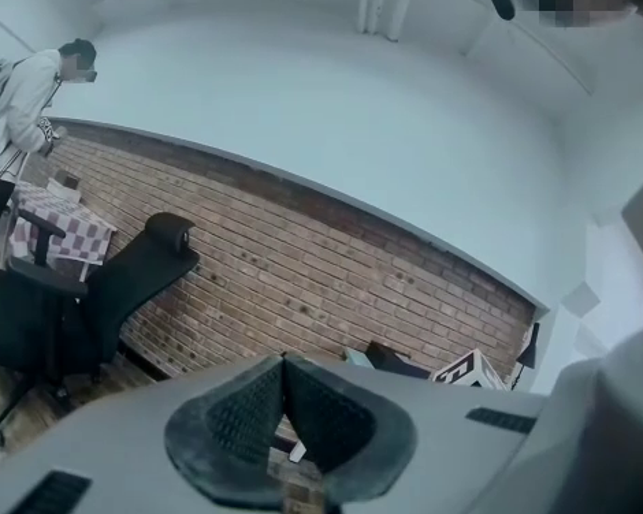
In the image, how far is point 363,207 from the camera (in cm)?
101.3

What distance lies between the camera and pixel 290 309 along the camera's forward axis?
1.025 meters

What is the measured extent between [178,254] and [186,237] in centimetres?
18.0

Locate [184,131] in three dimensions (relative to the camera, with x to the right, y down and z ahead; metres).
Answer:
(-0.769, -0.741, 0.918)

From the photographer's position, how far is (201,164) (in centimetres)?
104.8

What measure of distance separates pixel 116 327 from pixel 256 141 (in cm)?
106.1

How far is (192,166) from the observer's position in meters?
1.042

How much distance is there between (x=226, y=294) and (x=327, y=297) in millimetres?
528

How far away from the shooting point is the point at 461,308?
110.4 cm

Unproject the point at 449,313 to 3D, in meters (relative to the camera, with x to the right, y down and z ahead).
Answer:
(0.721, 0.313, 1.094)

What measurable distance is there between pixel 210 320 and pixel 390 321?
3.131 feet

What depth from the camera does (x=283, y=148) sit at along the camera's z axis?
953 millimetres

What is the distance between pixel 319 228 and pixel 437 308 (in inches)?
30.39

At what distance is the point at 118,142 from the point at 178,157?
709 millimetres

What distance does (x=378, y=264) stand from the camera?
3.551 feet

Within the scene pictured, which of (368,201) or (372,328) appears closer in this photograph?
(368,201)

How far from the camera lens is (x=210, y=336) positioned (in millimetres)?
974

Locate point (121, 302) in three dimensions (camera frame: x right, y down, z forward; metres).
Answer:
(-0.761, 0.189, 0.564)

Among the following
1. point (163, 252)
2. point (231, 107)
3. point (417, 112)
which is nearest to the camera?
point (163, 252)

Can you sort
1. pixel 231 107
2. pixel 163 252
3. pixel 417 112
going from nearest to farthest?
pixel 163 252 < pixel 231 107 < pixel 417 112

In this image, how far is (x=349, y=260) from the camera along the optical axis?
1.072m
